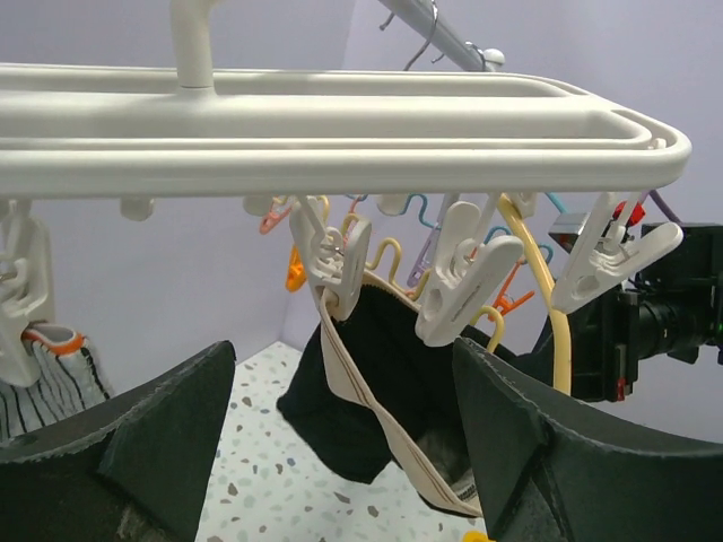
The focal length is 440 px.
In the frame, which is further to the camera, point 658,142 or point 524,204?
point 524,204

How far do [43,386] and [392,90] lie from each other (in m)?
0.18

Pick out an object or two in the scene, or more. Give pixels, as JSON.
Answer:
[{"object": "white clip hanger", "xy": [339, 136]}]

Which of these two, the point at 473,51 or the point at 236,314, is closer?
the point at 473,51

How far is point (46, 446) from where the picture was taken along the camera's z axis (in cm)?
6.9

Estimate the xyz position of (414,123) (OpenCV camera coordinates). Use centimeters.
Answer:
(1.7, -5.8, 16.9)

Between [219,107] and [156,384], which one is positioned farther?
[219,107]

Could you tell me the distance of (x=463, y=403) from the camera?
0.13 meters

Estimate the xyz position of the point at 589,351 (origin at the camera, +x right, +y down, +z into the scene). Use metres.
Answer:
(0.184, 0.064, 0.365)

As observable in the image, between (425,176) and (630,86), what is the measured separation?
633mm

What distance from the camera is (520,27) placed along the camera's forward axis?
0.65 meters

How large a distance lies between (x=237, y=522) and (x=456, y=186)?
54.3 centimetres

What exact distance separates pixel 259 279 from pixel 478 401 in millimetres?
715

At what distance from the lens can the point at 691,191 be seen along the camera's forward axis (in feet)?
1.96

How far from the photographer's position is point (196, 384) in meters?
0.11

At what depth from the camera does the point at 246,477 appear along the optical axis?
0.59m

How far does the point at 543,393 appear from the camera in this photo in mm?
95

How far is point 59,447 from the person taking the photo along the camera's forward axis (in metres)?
0.07
